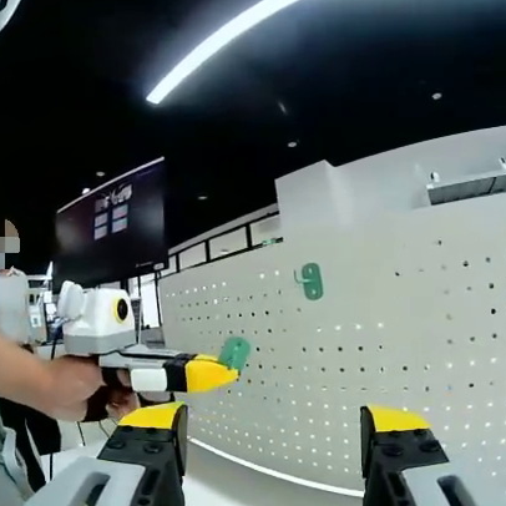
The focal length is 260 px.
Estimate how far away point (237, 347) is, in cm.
23.9
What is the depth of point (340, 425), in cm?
29.7
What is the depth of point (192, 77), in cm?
160.4
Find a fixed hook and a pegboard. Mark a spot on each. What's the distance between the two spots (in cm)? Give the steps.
Fixed hook: at (310, 281), depth ~ 32.1 cm
Pegboard: at (416, 339), depth ~ 24.4 cm
Offset across the image ~ 12.2 cm
Depth offset = 32.1 - 24.4 = 7.7 cm
Straight-line distance = sqrt(offset across the image**2 + depth offset**2) = sqrt(12.2**2 + 7.7**2) = 14.4 cm
